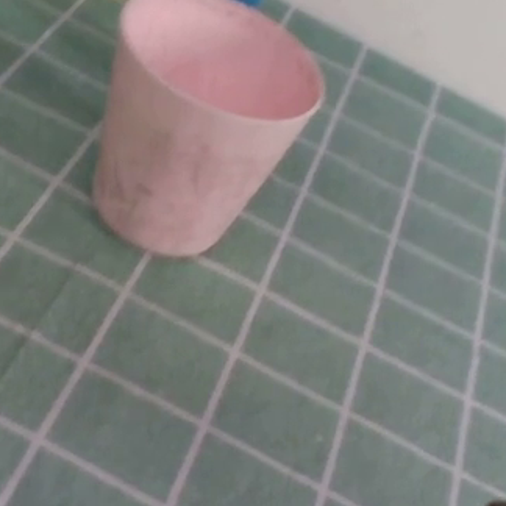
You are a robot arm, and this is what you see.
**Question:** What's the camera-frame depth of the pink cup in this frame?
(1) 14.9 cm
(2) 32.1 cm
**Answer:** (2) 32.1 cm

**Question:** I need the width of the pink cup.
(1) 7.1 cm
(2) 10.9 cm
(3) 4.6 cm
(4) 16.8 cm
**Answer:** (1) 7.1 cm

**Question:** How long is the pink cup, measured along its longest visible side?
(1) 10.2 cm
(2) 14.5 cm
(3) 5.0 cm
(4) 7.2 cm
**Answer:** (1) 10.2 cm

